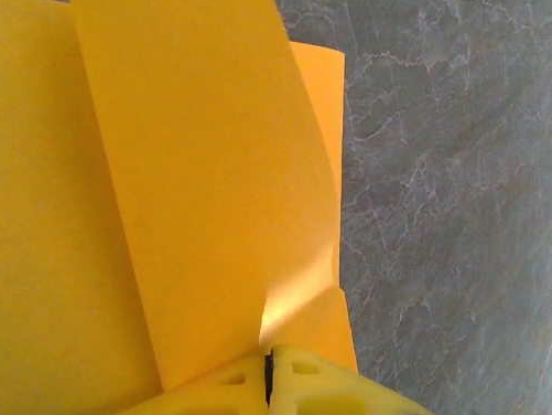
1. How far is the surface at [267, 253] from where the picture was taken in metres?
0.083
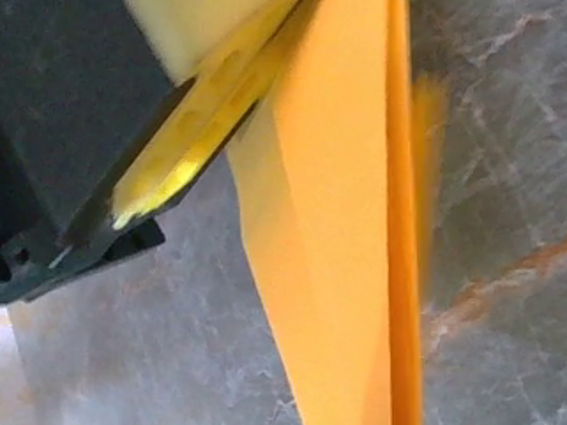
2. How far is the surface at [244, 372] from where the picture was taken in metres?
0.209
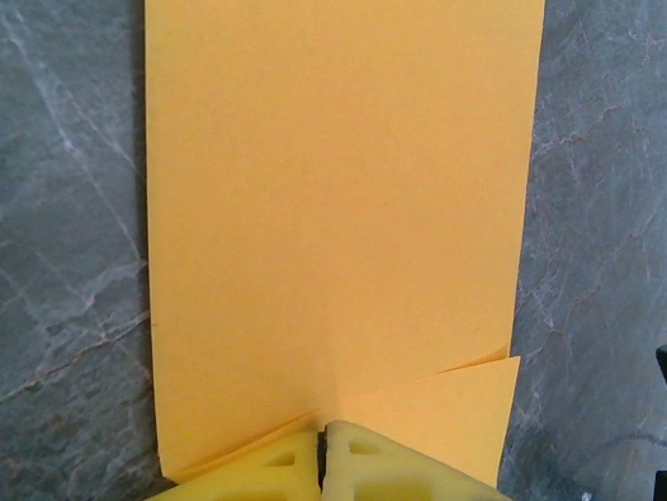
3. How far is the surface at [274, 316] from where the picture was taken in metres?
0.083
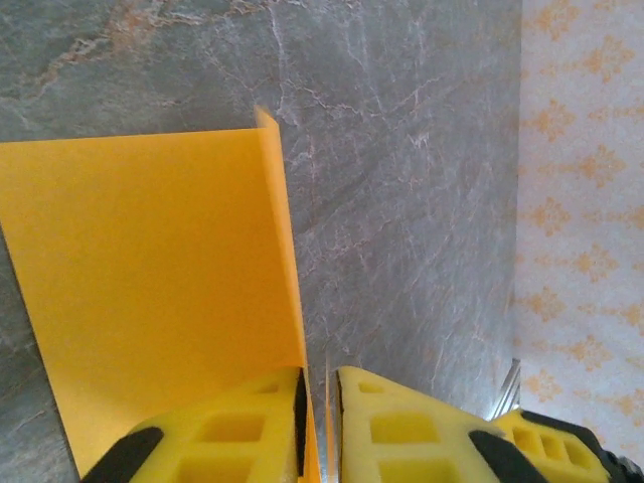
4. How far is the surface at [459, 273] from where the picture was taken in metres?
0.361
